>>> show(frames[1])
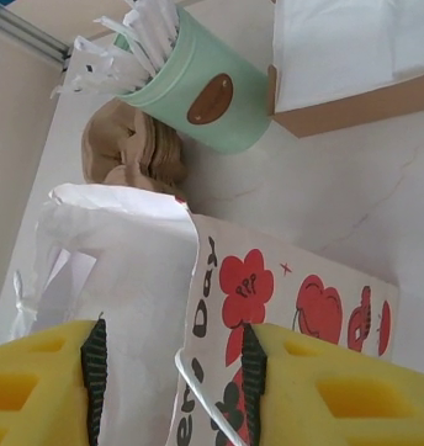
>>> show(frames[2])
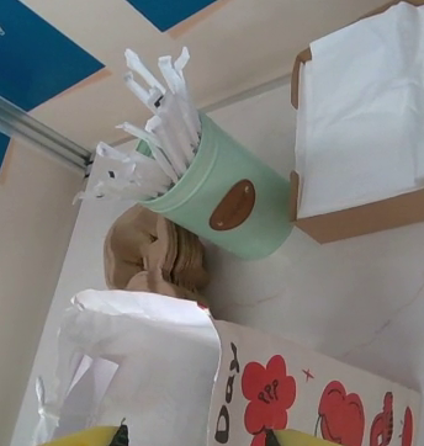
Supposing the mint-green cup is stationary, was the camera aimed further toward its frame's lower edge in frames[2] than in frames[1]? no
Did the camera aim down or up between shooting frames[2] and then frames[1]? down
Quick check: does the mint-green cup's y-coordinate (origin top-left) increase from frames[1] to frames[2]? yes
